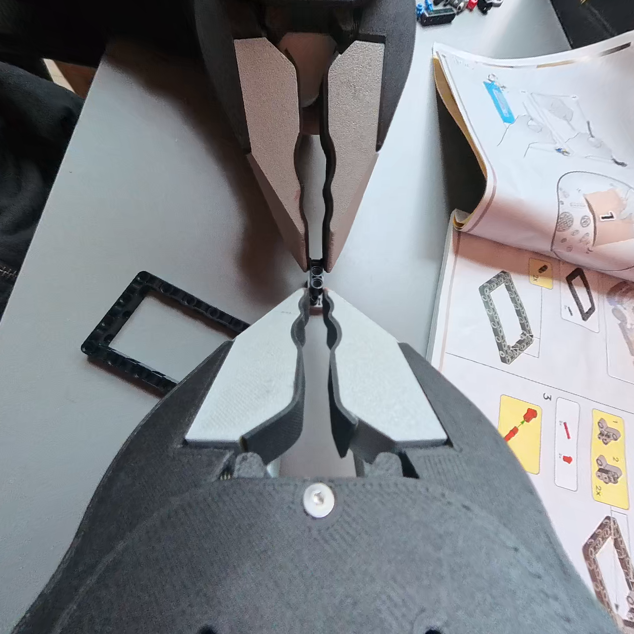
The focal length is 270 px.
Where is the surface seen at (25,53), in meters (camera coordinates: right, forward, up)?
(-0.262, 0.239, 0.237)

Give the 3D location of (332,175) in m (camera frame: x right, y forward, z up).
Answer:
(0.008, 0.133, 0.071)

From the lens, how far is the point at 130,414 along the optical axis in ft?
0.487

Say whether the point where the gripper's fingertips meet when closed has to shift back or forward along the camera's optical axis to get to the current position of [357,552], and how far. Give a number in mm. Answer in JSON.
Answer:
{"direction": "back", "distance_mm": 109}

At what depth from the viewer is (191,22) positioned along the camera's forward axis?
0.660 ft

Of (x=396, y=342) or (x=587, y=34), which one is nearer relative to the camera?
(x=396, y=342)

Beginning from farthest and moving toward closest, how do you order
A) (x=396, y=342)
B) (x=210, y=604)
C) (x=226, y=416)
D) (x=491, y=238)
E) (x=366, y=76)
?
(x=491, y=238)
(x=366, y=76)
(x=396, y=342)
(x=226, y=416)
(x=210, y=604)

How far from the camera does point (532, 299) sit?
0.199 metres

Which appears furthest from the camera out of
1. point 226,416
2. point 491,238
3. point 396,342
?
point 491,238

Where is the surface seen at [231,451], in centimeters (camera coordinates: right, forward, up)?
(-2.0, 6.2, -3.2)

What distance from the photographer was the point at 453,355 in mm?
179

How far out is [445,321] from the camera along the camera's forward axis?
0.607 ft

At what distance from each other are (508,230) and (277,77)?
16.9 cm

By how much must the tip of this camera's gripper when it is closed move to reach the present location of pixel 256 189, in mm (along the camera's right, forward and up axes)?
(-44, 44, 80)

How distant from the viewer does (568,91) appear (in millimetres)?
259

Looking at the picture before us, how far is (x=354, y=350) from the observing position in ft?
0.302

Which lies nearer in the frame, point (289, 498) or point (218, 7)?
point (289, 498)

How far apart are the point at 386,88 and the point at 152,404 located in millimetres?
201

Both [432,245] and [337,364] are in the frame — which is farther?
[432,245]

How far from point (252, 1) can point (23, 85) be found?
175 mm

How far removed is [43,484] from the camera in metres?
0.135

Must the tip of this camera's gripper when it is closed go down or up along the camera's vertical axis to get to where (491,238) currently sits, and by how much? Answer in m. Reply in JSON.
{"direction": "up", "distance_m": 0.043}

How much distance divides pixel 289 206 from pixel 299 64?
71 mm

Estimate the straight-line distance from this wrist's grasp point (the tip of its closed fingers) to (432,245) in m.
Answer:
0.112

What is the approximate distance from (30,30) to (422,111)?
34.0cm

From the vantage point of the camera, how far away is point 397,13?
11.2cm
